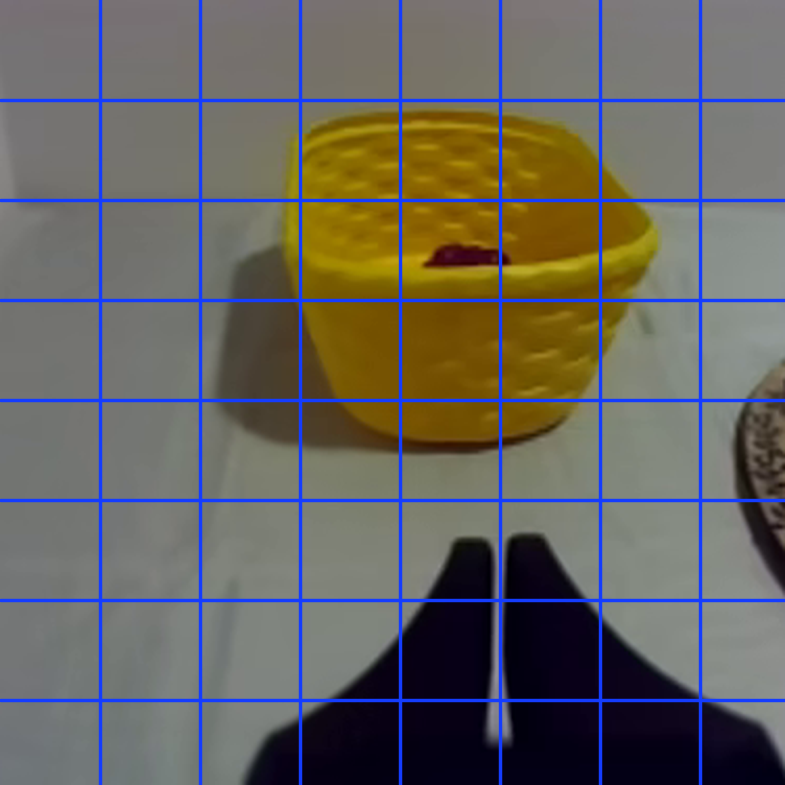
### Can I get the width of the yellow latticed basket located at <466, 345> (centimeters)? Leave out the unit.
17.1

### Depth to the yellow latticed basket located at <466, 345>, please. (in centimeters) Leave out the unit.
38.0

